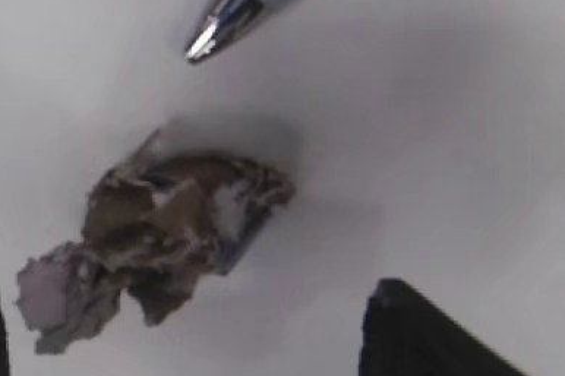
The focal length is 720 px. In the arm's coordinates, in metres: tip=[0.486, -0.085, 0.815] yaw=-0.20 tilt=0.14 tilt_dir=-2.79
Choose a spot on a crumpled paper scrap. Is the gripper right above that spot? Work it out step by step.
Crumpled paper scrap: at (157, 231)
Going straight down, the gripper lands at: (182, 290)
Gap right in the image ≈ -0.004 m
Gap up in the image ≈ 0.011 m
Image right, in the arm's axes = (cos(yaw), sin(yaw)) = (cos(-0.20), sin(-0.20)) = (0.980, -0.199)
Image up, in the arm's axes = (-sin(yaw), cos(yaw)) = (0.199, 0.980)
Move = gap right · image right + gap up · image up = -0.004 · (0.980, -0.199) + 0.011 · (0.199, 0.980) = (-0.002, 0.012) m
Target = tip + move = (0.486, -0.085) + (-0.002, 0.012) = (0.484, -0.073) m
Length of the move = √((-0.002)² + 0.012²) = 0.012 m
Lined up (within 0.02 m)? 0.012 < 0.02, so yes
